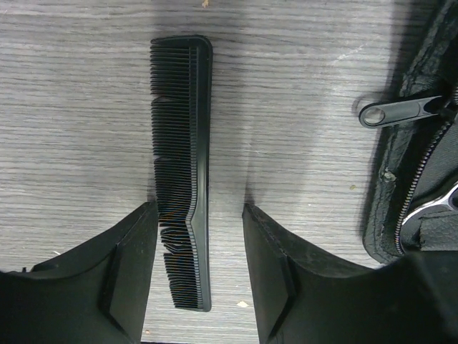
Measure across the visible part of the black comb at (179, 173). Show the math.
Real span: about 2.3 cm
Edges: (154, 173), (207, 173)
Span in the image = 207 - 154 = 53 px
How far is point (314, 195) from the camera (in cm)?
14.3
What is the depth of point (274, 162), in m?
0.132
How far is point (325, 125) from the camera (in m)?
0.121
